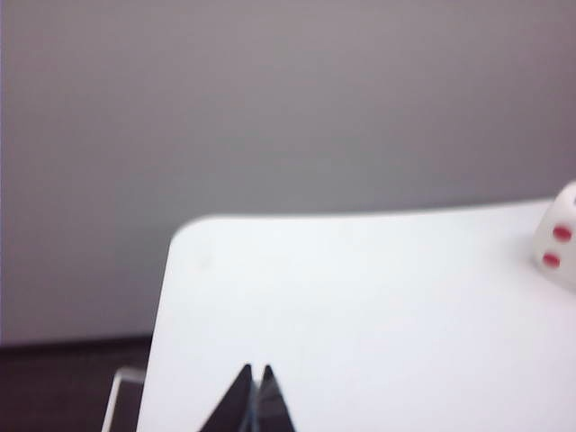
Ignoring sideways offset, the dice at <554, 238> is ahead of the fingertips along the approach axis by 268 mm.
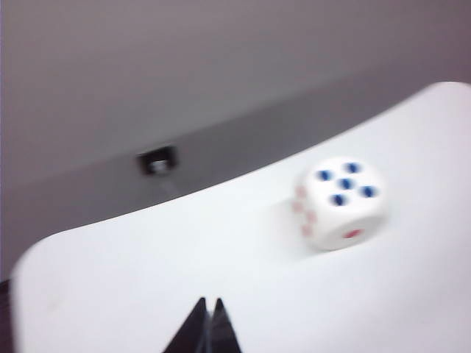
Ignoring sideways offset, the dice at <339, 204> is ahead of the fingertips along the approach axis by 238 mm.
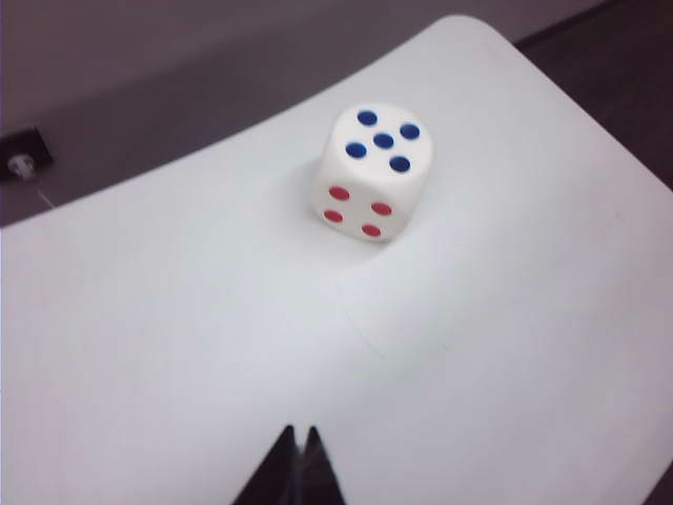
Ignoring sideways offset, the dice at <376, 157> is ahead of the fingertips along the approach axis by 273 mm.
